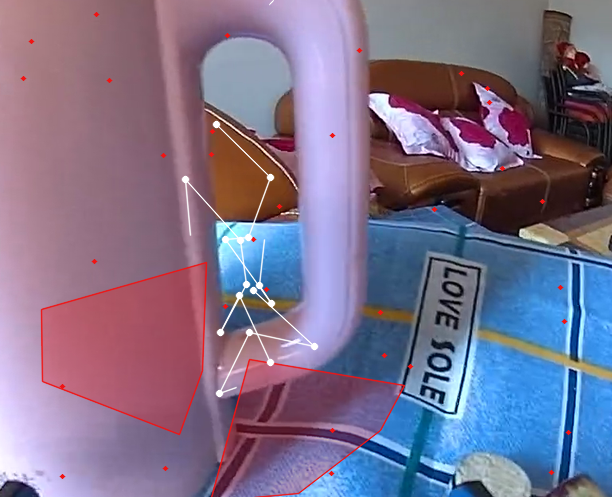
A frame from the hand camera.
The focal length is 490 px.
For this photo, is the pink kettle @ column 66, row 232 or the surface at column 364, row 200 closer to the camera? pink kettle @ column 66, row 232
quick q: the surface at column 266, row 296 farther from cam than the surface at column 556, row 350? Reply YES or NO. YES.
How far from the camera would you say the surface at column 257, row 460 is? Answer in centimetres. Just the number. 20.4
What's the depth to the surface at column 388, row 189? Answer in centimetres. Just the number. 179.6
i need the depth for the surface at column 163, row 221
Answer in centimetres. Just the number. 14.5
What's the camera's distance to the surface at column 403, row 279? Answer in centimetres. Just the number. 27.4
